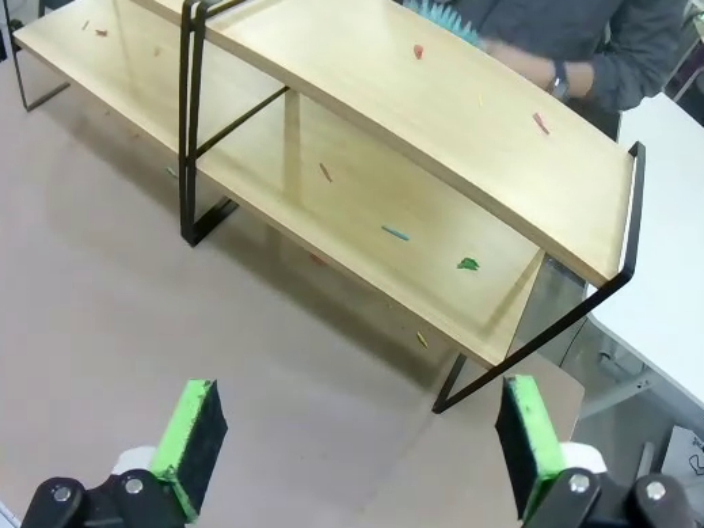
1. Find the depth of the point at (137,71).
Looks like 577mm.
2. Find the depth of the point at (220,187).
Looks like 516mm.
3. Find the depth of the point at (200,171).
Looks like 519mm.
4. Find the depth of the point at (12,502).
Looks like 414mm.
5. Find the depth of the point at (419,193).
Looks like 581mm.
6. Find the depth of the point at (647,211).
Looks like 951mm.
7. What is the Euclidean distance between the point at (419,193) and the point at (200,171)?
About 257mm, straight-line.
8. What is the distance between the camera and the point at (334,107)?
366mm from the camera.
